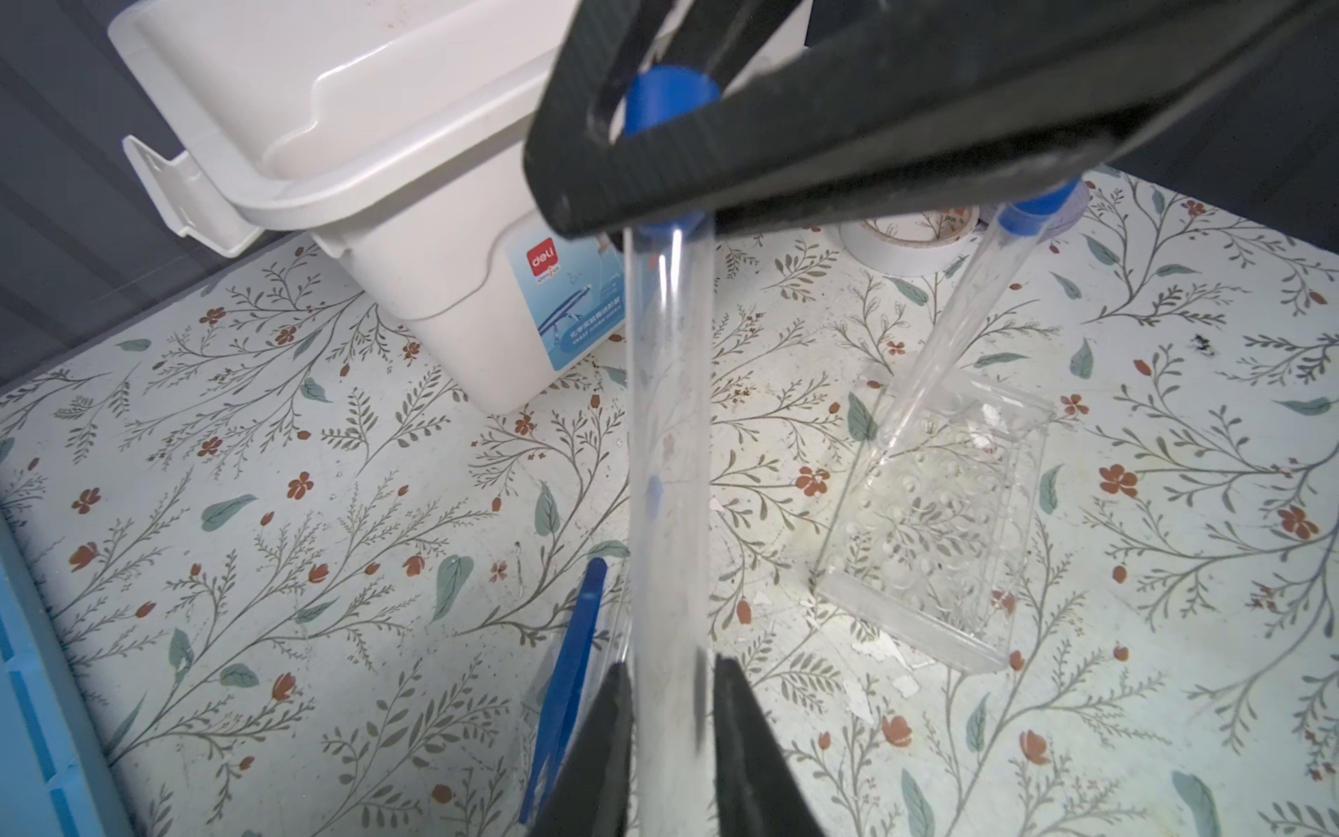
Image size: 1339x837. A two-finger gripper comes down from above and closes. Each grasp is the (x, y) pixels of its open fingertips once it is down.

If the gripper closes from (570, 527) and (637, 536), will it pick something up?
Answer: No

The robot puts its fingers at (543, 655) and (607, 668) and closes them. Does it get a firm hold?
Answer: Yes

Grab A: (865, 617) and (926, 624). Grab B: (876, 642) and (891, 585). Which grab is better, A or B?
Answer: B

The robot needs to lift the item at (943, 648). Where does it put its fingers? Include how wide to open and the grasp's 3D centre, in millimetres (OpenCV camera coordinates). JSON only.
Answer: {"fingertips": [[884, 649], [905, 593]], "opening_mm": 28, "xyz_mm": [108, 90, 225]}

